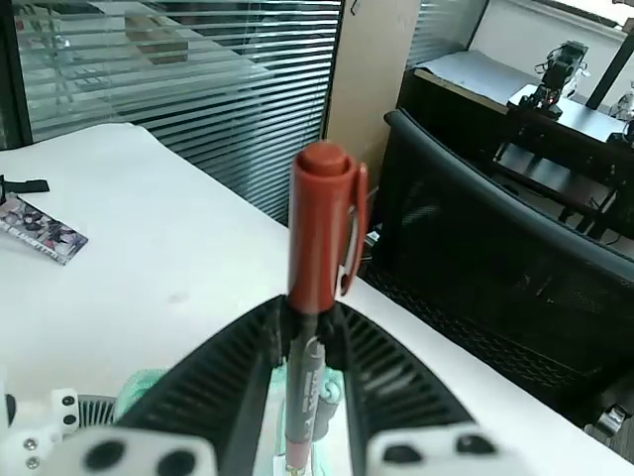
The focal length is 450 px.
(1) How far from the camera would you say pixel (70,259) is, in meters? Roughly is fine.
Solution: It's roughly 0.52 m from the lens.
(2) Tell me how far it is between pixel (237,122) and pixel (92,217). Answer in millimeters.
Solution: About 485 mm apart.
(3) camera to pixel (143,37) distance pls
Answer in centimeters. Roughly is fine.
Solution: Somewhere near 73 cm.
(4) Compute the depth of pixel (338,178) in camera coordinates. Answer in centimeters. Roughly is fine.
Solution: Looks like 10 cm.
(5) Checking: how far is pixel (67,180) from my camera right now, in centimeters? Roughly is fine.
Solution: 63 cm from the camera.
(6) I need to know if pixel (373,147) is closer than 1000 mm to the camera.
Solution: no
